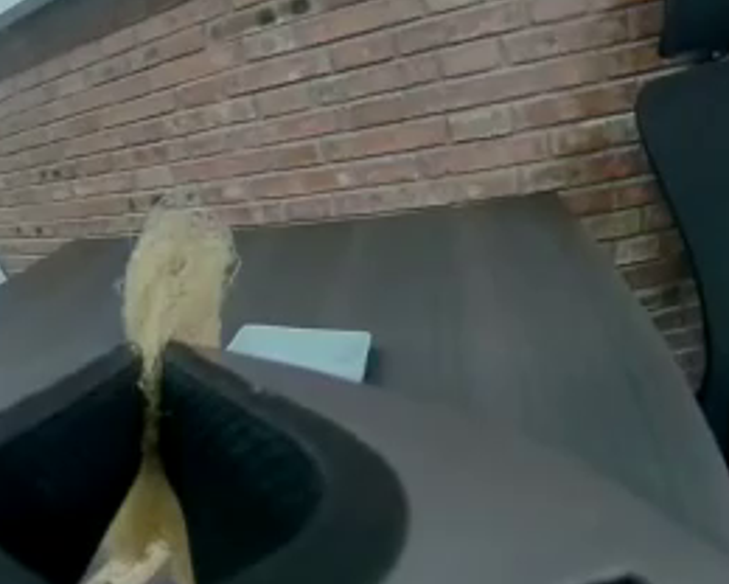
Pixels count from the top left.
- what is distance between the point at (452, 254) and the point at (450, 211)
Use millimeters. Format: JSON
- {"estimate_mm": 161}
- what is distance between the point at (253, 82) and the point at (4, 256)
Use millimeters. Format: JSON
- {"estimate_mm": 1128}
- what is distance between the point at (46, 153) and the point at (63, 167)
Use millimeters. Format: JSON
- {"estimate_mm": 73}
- Camera-to-point at (166, 127) range? Use millimeters. Format: JSON
- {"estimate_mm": 836}
- Determine whether the point at (452, 254) is positioned at a distance of less than 2000 mm from the camera. Format: JSON
- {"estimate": true}
- Given 1800 mm, is the point at (253, 82) nearer the camera than that? Format: JSON
- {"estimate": true}
